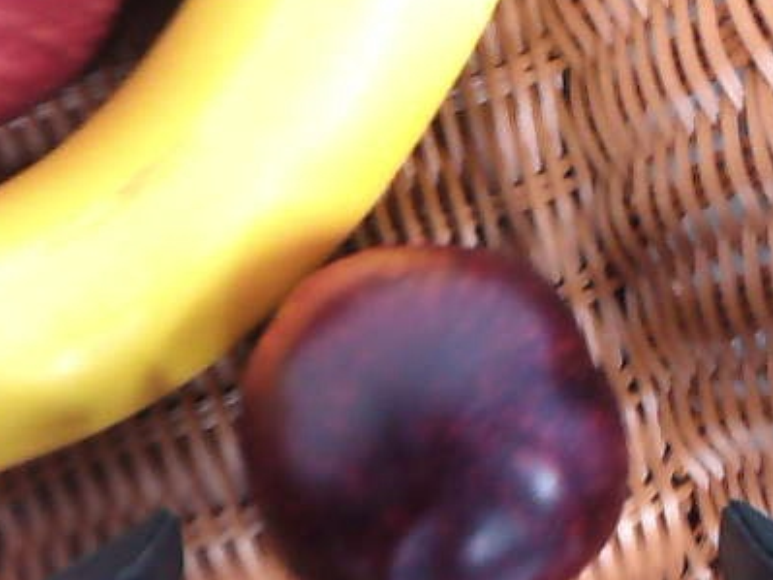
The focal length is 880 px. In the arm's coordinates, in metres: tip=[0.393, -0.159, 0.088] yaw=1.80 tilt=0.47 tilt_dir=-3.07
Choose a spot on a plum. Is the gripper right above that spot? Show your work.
Plum: pixel (436, 433)
Going straight down, the gripper lands at: (461, 531)
Gap right in the image ≈ -0.004 m
Gap up in the image ≈ 0.014 m
Image right, in the arm's axes = (cos(yaw), sin(yaw)) = (cos(1.80), sin(1.80)) = (-0.227, 0.974)
Image up, in the arm's axes = (-sin(yaw), cos(yaw)) = (-0.974, -0.227)
Move = gap right × image right + gap up × image up = -0.004 × (-0.227, 0.974) + 0.014 × (-0.974, -0.227) = (-0.013, -0.007) m
New position = tip + move = (0.393, -0.159) + (-0.013, -0.007) = (0.380, -0.166) m
Distance to move = √((-0.013)² + (-0.007)²) = 0.015 m
Lined up (within 0.02 m)? 0.015 < 0.02, so yes
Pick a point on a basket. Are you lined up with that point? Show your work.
Basket: pixel (752, 239)
Going straight down, the gripper lands at: (461, 531)
Gap right in the image ≈ 0.052 m
Gap up in the image ≈ 0.045 m
Image right, in the arm's axes = (cos(yaw), sin(yaw)) = (cos(1.80), sin(1.80)) = (-0.227, 0.974)
Image up, in the arm's axes = (-sin(yaw), cos(yaw)) = (-0.974, -0.227)
Move = gap right × image right + gap up × image up = 0.052 × (-0.227, 0.974) + 0.045 × (-0.974, -0.227) = (-0.056, 0.040) m
New position = tip + move = (0.393, -0.159) + (-0.056, 0.040) = (0.337, -0.119) m
Distance to move = √((-0.056)² + 0.040²) = 0.069 m
Lined up (within 0.02 m)? 0.069 ≥ 0.02, so no
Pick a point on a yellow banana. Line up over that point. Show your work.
Yellow banana: pixel (148, 222)
Going straight down, the gripper lands at: (461, 531)
Gap right in the image ≈ -0.045 m
Gap up in the image ≈ 0.045 m
Image right, in the arm's axes = (cos(yaw), sin(yaw)) = (cos(1.80), sin(1.80)) = (-0.227, 0.974)
Image up, in the arm's axes = (-sin(yaw), cos(yaw)) = (-0.974, -0.227)
Move = gap right × image right + gap up × image up = -0.045 × (-0.227, 0.974) + 0.045 × (-0.974, -0.227) = (-0.034, -0.054) m
New position = tip + move = (0.393, -0.159) + (-0.034, -0.054) = (0.359, -0.213) m
Distance to move = √((-0.034)² + (-0.054)²) = 0.064 m
Lined up to begin with (within 0.02 m)? 0.064 ≥ 0.02, so no
